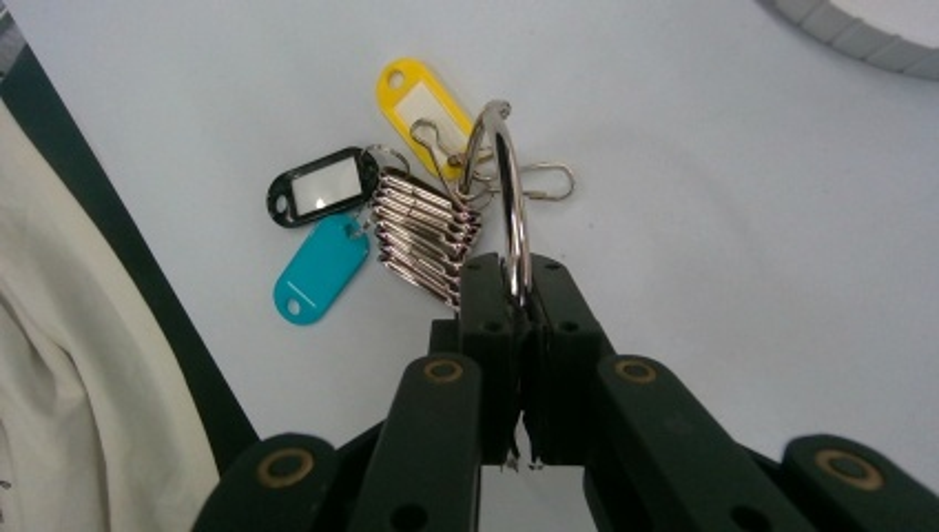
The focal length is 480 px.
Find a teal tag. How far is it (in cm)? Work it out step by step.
Location: (331, 256)
Edge pixels: (286, 319), (355, 221)
Span in the image = √((355 - 286)² + (319 - 221)²) = 120 px
Physical span ≈ 4.6 cm
Distance = focal length × physical span / span in the image = 480 × 4.6 / 120 = 18.4 cm
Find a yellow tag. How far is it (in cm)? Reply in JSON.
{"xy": [413, 94], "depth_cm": 16.8}
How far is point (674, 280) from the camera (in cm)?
15.4
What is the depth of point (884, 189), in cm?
14.0
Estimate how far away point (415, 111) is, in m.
0.169
